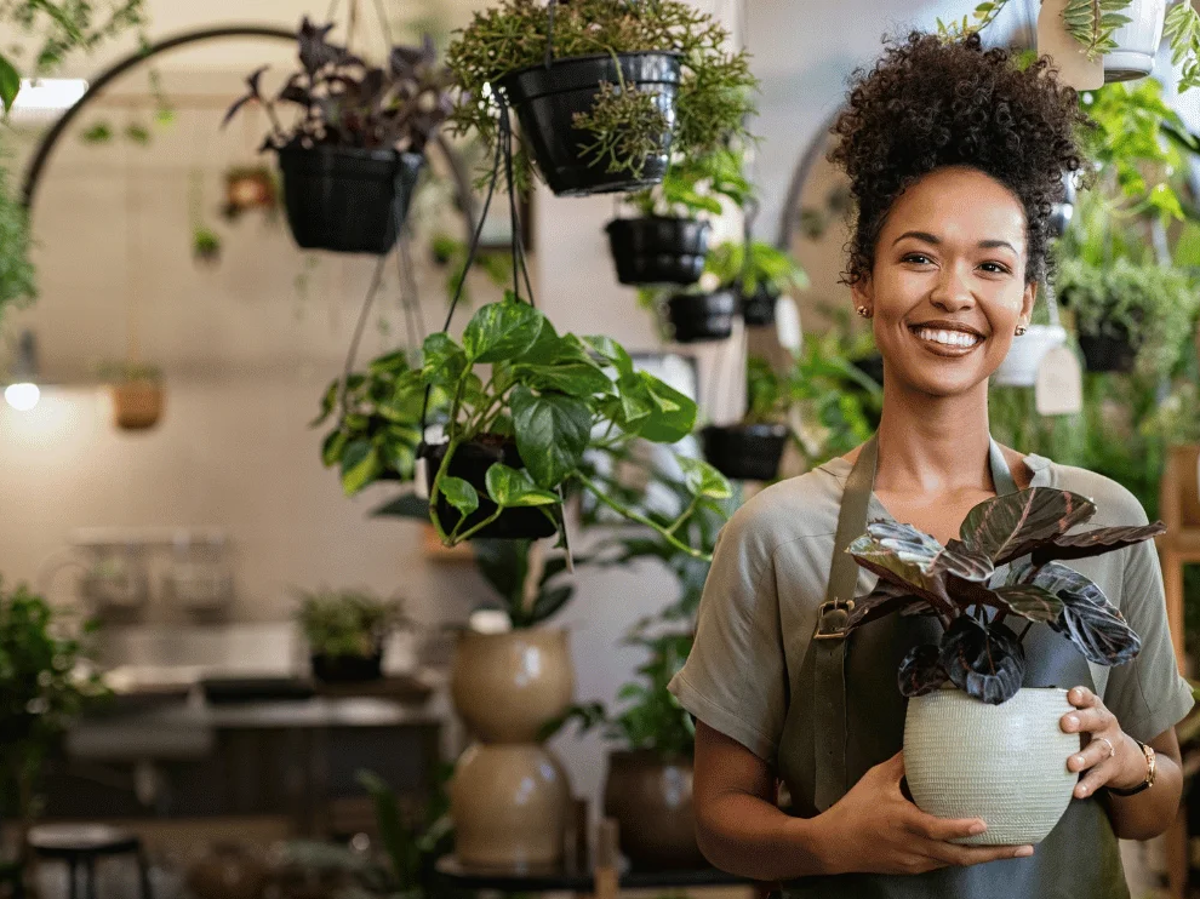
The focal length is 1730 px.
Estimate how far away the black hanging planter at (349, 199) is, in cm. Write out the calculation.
Endpoints: (278, 160), (422, 160)
Real span ~ 21.3 cm
Span in the image = 422 - 278 = 144 px
Distance from the camera = focal length * real span / span in the image = 1730 * 21.3 / 144 = 255.9 cm
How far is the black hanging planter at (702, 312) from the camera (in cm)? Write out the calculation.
Endpoints: (668, 311), (737, 311)
Real span ~ 13.1 cm
Span in the image = 737 - 668 = 69 px
Distance from the camera = focal length * real span / span in the image = 1730 * 13.1 / 69 = 328.4 cm
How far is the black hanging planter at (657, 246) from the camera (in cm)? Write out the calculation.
Endpoints: (605, 231), (709, 232)
Real span ~ 16.6 cm
Span in the image = sqrt((709 - 605)**2 + (232 - 231)**2) = 104 px
Distance from the camera = focal length * real span / span in the image = 1730 * 16.6 / 104 = 276.1 cm
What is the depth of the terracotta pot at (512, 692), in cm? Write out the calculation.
Endpoints: (450, 683), (574, 683)
Real span ~ 23.3 cm
Span in the image = 574 - 450 = 124 px
Distance from the camera = focal length * real span / span in the image = 1730 * 23.3 / 124 = 325.1 cm
